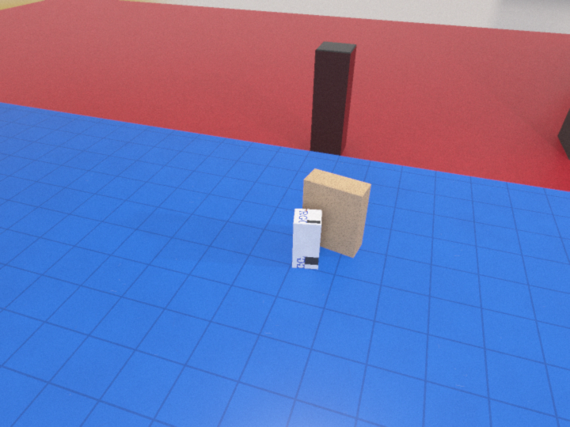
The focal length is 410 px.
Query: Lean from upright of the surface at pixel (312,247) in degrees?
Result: around 0°
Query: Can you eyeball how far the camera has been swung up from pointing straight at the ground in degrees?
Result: around 54°
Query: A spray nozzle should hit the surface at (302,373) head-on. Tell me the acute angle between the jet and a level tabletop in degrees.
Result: around 90°
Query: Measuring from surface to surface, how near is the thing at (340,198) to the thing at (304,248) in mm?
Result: around 11 millimetres
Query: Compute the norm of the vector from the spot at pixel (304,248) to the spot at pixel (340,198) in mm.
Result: around 59 millimetres
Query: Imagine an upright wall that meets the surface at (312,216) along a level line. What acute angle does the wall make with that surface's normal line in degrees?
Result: around 0°
